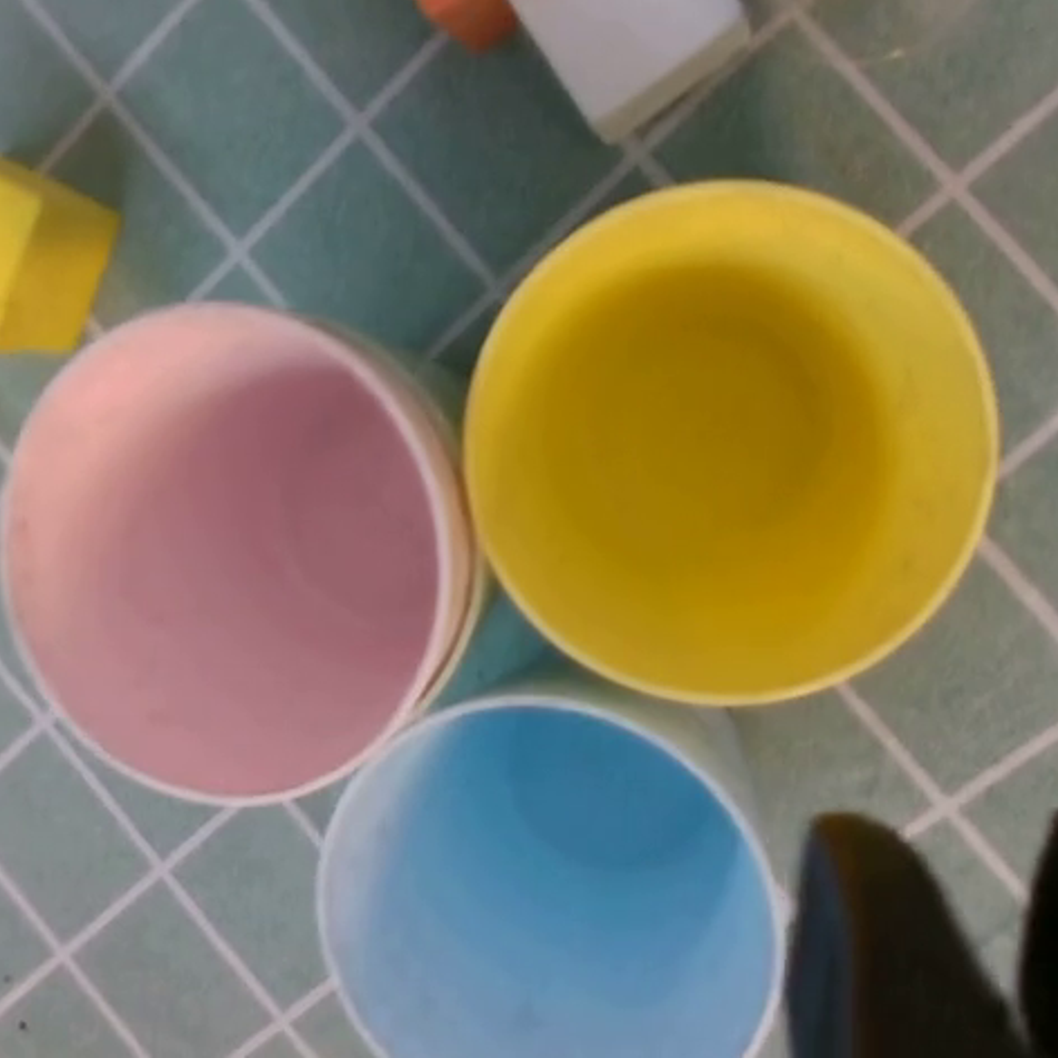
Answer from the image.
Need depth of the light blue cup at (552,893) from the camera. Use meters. About 0.284 meters.
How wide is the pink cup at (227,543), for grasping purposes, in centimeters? Around 7.6 centimeters across.
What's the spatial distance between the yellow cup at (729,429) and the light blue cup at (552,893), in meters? About 0.104 meters, straight-line.
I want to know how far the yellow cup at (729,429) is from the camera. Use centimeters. It's 28.0 centimeters away.
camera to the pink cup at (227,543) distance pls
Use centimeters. I'd estimate 27.2 centimeters.
